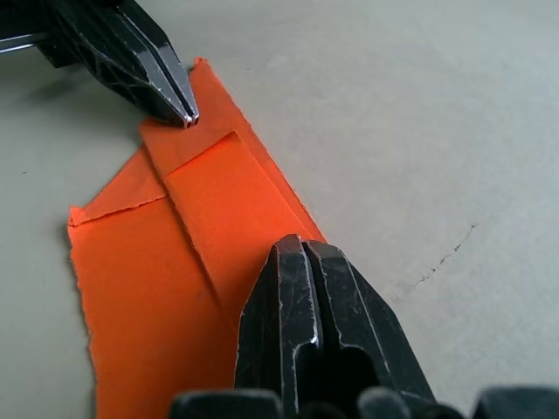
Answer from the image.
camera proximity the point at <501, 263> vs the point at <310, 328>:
point at <310, 328>
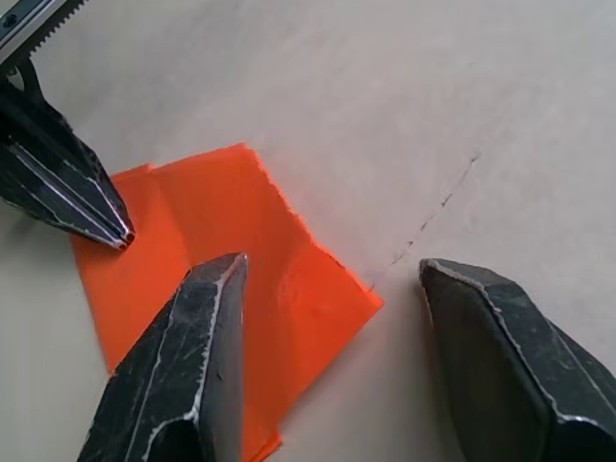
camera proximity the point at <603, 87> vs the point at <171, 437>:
point at <171, 437>
